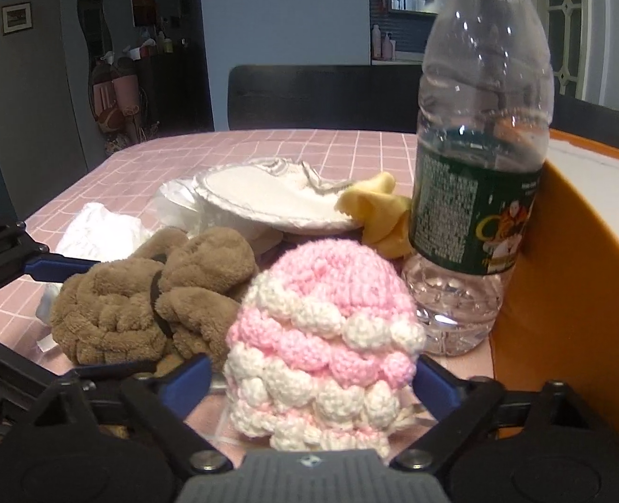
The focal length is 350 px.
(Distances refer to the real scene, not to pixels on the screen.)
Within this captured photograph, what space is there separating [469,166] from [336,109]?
581 millimetres

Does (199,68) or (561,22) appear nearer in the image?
(561,22)

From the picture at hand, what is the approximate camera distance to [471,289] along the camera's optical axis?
157 mm

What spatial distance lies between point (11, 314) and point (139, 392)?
0.915 feet

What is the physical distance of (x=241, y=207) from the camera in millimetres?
198

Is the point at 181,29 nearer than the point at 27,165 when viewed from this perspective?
No

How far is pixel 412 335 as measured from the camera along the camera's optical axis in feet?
0.404

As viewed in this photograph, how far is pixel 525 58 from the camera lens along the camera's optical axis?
10.1 cm

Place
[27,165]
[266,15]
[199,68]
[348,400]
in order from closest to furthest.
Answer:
[348,400], [266,15], [27,165], [199,68]

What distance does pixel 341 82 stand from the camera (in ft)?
2.099

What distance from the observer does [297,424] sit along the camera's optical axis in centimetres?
12.4

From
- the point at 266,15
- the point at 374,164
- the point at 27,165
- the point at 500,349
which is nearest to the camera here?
the point at 500,349

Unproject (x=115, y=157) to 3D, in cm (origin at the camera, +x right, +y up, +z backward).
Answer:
(-38.1, 19.1, -60.5)

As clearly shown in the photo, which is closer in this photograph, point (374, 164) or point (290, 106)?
point (374, 164)

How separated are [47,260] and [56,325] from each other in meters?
0.039

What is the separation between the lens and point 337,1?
1.516 m

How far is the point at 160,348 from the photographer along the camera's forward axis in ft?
0.552

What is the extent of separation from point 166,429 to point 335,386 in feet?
0.235

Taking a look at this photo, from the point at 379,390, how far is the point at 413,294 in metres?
0.065

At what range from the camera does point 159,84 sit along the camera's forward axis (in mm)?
2670

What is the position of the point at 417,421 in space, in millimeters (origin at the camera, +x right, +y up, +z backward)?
(53, -82, -151)

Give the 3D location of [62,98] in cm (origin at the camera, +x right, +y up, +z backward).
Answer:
(-184.9, 118.4, -199.5)

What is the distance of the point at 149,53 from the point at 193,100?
0.774 metres
